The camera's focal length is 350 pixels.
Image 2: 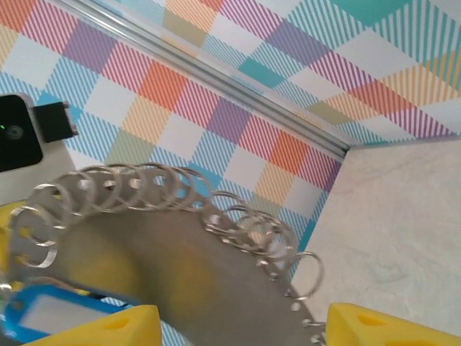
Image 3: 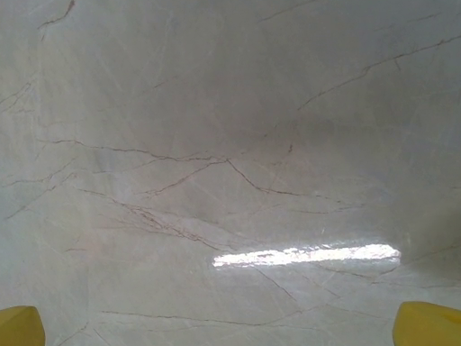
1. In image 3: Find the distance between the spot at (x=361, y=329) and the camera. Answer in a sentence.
It's about 12.1 cm away.
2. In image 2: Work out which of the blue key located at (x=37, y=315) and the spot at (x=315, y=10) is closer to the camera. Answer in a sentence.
The blue key located at (x=37, y=315) is closer.
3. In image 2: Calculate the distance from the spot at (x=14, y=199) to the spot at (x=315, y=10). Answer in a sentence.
They're about 42.1 cm apart.
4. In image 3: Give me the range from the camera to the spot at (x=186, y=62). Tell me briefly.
12.3 cm, roughly.
